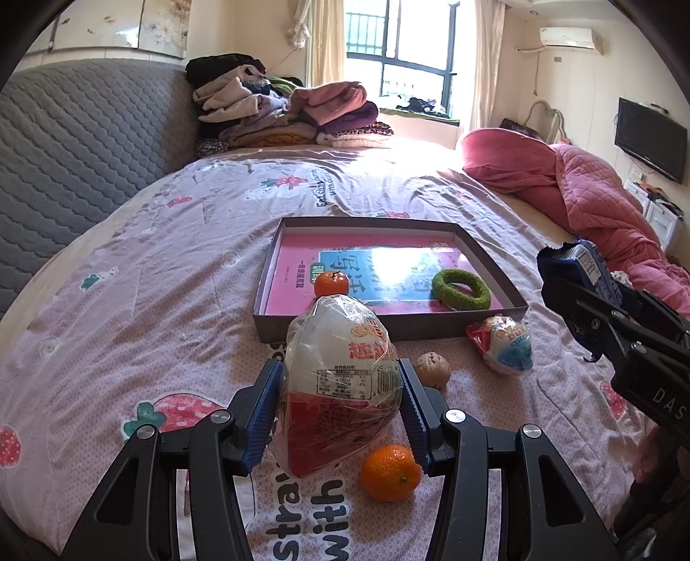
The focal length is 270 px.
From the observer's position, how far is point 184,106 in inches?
33.77

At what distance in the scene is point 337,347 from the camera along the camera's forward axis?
9.1cm

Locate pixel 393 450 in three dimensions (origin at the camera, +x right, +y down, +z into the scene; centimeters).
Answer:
(3.4, 10.0, 14.9)

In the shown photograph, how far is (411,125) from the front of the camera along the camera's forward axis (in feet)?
7.798

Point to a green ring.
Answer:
(460, 289)

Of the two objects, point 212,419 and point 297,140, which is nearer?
point 212,419

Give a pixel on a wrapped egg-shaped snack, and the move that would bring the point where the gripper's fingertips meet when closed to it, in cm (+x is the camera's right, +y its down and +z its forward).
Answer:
(339,384), offset (0.0, -0.5, -4.5)

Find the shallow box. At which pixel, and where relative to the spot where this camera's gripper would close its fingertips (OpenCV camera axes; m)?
(476, 251), offset (0.209, -0.103, 0.238)

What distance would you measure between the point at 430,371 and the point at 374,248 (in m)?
0.232

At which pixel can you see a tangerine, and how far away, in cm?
(331,283), 27.3 cm

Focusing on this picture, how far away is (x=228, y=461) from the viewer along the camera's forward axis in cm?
6.0

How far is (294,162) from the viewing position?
0.744 m

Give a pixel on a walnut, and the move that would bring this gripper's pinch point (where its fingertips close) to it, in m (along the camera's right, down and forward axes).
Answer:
[432, 369], offset (0.073, 0.024, 0.067)

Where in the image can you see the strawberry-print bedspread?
(142, 302)

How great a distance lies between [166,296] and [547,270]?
0.359 meters

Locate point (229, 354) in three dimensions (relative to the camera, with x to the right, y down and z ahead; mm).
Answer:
(-104, 55, 230)

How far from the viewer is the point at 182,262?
1.095ft

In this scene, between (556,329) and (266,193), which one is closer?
(556,329)

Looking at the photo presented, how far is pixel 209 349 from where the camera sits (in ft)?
0.762

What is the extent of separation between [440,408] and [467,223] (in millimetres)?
517

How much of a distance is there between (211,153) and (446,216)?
1.109 metres

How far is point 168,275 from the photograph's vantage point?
0.310 m

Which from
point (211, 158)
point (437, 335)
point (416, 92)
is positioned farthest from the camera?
point (416, 92)
